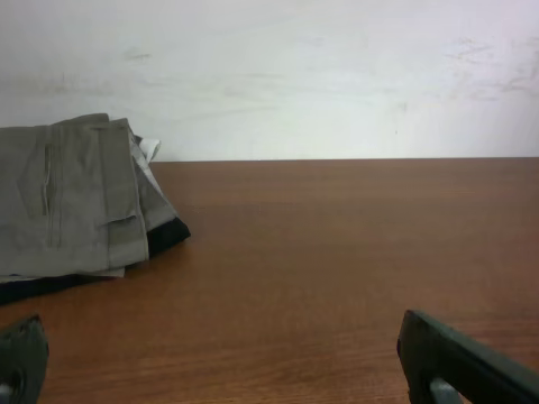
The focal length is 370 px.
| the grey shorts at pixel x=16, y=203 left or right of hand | left |
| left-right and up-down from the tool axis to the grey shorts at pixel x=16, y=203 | 21.4 centimeters to the left, then 9.1 centimeters down |
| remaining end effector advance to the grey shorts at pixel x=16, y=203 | 25.9 centimeters |
